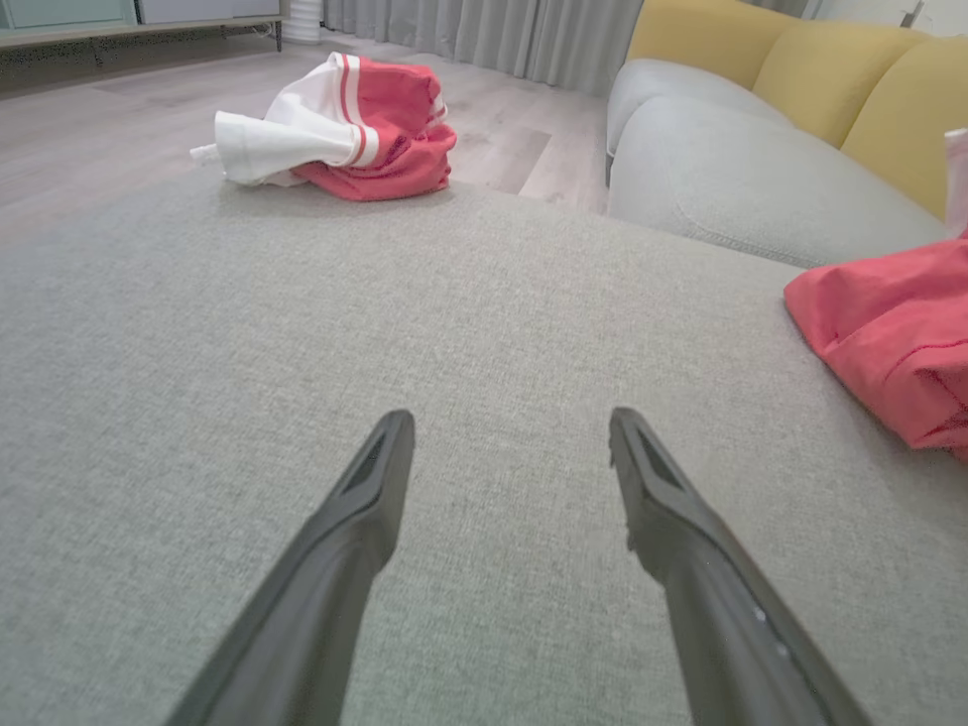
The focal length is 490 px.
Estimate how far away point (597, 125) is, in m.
2.511
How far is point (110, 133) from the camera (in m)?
1.278
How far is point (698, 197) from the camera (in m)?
0.663
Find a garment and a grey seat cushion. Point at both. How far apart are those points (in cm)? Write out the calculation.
Garment: pixel (354, 134), depth ≈ 32.1 cm
Grey seat cushion: pixel (726, 179), depth ≈ 70.2 cm
Difference in the image plane ≈ 43.2 cm
Depth difference = 70.2 - 32.1 = 38.1 cm
Distance = sqrt(difference in the image plane^2 + depth difference^2) = sqrt(43.2^2 + 38.1^2) = 57.6 cm
